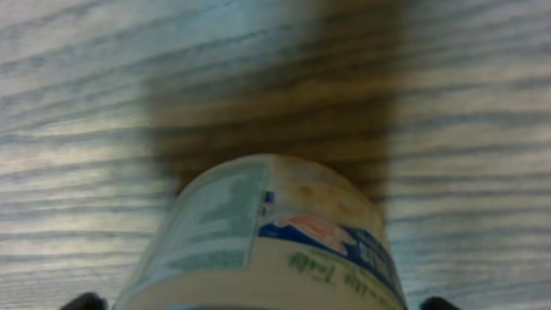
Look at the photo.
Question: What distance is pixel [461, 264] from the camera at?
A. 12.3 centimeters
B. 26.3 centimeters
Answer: A.

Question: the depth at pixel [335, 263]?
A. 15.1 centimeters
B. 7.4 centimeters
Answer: B.

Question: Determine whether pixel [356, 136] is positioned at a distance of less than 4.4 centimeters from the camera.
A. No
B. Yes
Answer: A.

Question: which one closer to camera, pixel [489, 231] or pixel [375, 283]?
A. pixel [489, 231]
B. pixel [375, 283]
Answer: B.

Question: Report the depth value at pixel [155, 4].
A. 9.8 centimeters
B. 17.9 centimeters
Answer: A.

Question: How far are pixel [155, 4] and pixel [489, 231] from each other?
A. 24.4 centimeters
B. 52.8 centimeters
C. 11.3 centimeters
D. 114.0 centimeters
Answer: C.

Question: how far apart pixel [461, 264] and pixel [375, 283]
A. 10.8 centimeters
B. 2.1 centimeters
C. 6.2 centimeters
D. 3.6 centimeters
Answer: C.

